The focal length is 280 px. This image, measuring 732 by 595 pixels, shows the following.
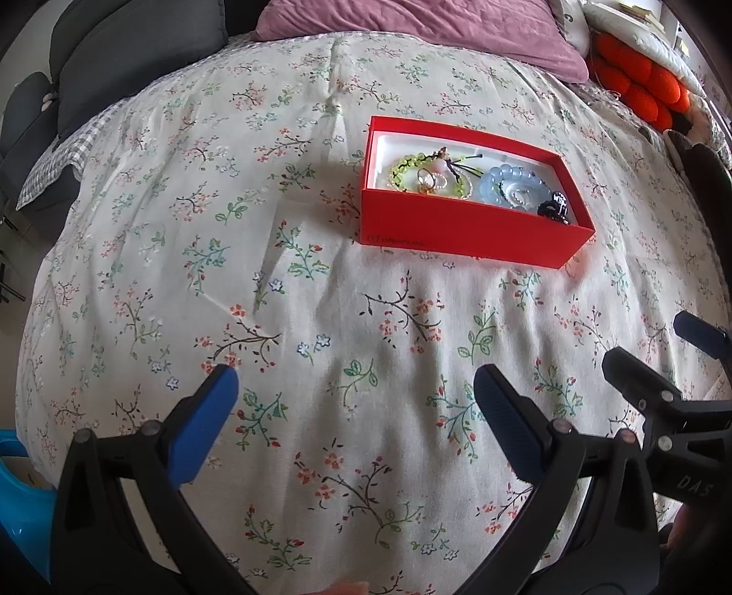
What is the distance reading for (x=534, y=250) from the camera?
0.595ft

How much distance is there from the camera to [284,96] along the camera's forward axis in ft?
0.99

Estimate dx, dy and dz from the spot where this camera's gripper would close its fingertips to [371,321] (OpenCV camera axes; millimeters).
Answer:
(12, -13, 51)

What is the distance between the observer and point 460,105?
287mm

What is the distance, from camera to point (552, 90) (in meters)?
0.30

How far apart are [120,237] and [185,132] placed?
0.611ft

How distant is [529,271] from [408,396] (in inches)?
5.43

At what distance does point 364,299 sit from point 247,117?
285mm

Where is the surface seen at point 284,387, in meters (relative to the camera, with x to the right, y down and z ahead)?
(-0.042, 0.061, 0.162)

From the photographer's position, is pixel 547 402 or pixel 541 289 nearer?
pixel 547 402

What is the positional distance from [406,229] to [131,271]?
0.810 ft

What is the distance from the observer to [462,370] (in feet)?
0.55

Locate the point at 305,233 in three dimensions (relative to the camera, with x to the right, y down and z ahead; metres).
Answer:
(-0.036, -0.041, 0.208)

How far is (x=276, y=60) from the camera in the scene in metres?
0.32

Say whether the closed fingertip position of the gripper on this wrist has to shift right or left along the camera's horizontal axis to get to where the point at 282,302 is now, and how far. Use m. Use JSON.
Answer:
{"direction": "left", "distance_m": 0.048}

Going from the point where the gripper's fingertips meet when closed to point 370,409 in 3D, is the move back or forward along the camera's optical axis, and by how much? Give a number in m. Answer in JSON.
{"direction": "forward", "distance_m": 0.025}

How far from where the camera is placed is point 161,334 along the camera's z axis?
0.566 ft

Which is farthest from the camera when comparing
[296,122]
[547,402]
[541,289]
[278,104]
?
[278,104]

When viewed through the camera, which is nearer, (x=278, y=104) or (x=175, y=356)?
(x=175, y=356)

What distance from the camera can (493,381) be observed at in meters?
0.09

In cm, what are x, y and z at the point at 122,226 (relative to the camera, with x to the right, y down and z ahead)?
(-27.3, -7.2, 24.3)

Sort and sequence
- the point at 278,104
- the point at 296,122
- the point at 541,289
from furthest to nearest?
1. the point at 278,104
2. the point at 296,122
3. the point at 541,289

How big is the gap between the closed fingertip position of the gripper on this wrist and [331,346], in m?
0.05

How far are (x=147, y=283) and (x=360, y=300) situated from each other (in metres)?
0.18

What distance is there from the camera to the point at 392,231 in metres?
0.19

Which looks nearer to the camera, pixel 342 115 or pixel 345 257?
pixel 345 257

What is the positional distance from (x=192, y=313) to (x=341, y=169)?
6.99 inches
